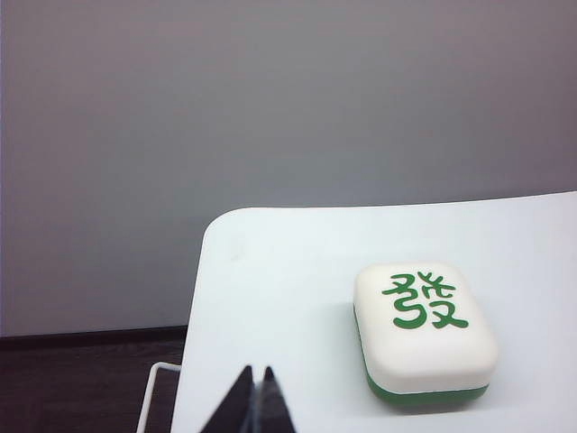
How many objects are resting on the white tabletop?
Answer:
There is one object resting on the white tabletop.
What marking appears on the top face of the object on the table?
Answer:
A green Chinese character, 發, is marked on its top face.
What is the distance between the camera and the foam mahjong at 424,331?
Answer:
around 26.4 centimetres
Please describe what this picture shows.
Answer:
The picture shows a white and green block resembling a mahjong tile on a white table with rounded corners, set against a plain grey wall, with the dark tips of a gripper visible at the bottom edge.
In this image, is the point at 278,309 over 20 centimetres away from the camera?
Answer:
yes
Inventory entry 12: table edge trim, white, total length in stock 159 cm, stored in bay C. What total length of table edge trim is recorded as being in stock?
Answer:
159 cm
